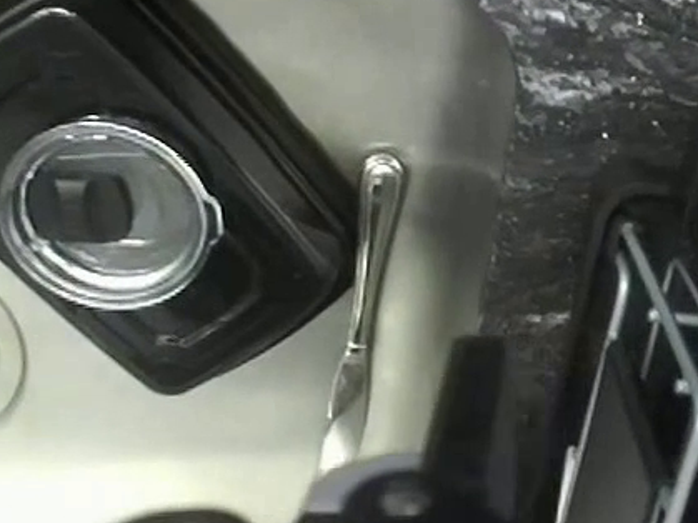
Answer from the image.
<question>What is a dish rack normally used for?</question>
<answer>It holds washed dishes while they drain and dry.</answer>
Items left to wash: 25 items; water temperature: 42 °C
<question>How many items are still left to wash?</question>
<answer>There are 25 items left to wash.</answer>
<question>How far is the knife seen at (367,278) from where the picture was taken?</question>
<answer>approx. 651 mm</answer>
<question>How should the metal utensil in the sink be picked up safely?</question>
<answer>By the handle, away from the blade.</answer>
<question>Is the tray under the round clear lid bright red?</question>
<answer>No, it's black.</answer>
